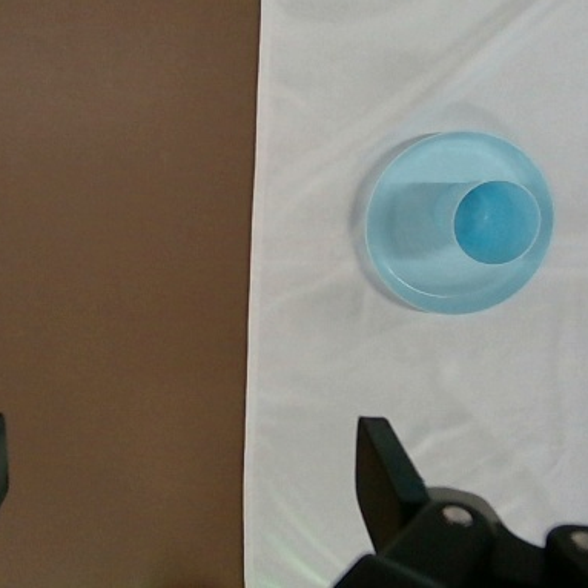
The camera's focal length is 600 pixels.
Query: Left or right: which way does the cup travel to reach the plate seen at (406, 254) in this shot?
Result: left
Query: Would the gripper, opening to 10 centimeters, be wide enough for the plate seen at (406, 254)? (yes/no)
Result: no
